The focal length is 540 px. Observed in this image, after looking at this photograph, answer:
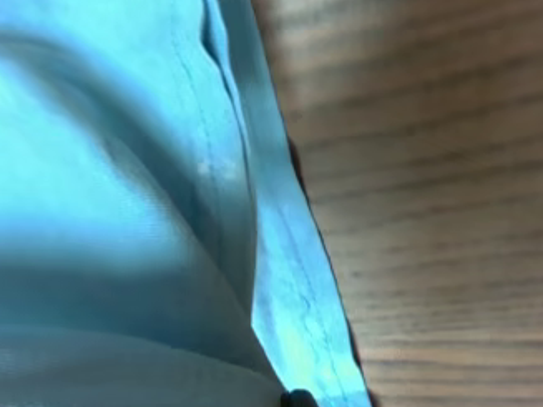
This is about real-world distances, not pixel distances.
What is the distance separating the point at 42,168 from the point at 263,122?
2.94 inches

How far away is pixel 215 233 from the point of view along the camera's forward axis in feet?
0.57

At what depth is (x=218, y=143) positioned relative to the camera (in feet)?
0.55

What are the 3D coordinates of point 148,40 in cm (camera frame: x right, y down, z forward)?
(-3.6, -4.7, 15.8)

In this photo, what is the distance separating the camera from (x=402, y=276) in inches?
7.16

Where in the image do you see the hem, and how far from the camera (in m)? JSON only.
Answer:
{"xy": [278, 240], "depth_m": 0.181}

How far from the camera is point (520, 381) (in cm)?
19.2

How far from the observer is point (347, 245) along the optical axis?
0.18 metres

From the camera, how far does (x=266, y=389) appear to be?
90 millimetres

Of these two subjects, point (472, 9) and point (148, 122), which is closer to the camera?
point (472, 9)

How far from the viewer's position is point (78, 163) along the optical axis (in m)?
0.17

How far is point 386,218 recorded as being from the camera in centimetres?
17.3

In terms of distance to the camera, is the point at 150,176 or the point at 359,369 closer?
the point at 150,176

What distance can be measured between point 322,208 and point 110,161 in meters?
0.07

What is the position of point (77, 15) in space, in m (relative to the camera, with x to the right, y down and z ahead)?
(-0.057, -0.055, 0.159)

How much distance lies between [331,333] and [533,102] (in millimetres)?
103

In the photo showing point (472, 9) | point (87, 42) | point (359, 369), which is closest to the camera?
point (472, 9)

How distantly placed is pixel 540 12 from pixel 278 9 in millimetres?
68
